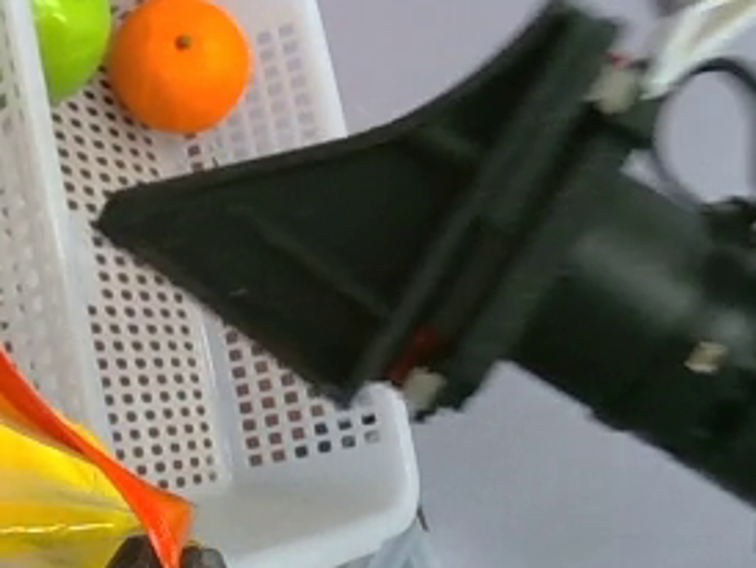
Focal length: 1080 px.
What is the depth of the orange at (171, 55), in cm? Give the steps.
Real span ≈ 7.3 cm
Opposite edges: (131, 15), (228, 112)
Apparent span = √((228 - 131)² + (112 - 15)²) = 137 px
Depth = focal length × real span / apparent span = 1080 × 7.3 / 137 = 57.5 cm
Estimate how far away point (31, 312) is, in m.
0.419
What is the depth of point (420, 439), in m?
0.796
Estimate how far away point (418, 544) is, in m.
0.806
